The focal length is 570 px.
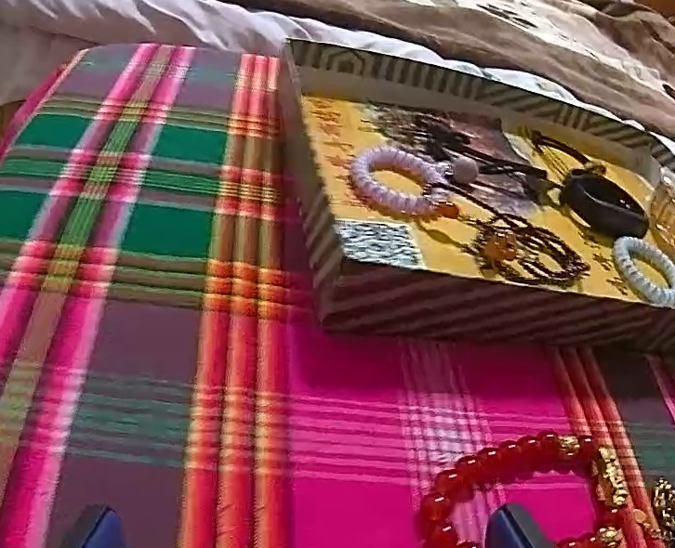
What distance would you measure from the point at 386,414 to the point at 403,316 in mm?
39

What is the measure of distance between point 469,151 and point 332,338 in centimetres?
19.5

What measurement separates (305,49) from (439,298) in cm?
22.9

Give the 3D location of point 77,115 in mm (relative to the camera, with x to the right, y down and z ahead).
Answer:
(-144, -94, 292)

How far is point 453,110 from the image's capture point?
405mm

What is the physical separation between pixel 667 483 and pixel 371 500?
0.429 feet

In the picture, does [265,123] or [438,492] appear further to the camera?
[265,123]

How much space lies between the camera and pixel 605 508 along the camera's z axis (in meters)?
0.176

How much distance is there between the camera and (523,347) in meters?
0.233

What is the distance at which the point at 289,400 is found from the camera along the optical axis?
183 mm

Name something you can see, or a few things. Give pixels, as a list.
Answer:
- red bead bracelet [520,495]

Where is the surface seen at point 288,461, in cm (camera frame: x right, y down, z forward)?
(-1.5, 5.6, 16.5)

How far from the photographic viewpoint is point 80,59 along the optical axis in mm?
353

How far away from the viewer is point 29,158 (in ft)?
0.825

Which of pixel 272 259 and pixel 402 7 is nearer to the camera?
pixel 272 259

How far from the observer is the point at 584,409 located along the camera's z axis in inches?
8.48

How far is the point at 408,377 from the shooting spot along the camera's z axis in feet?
0.667
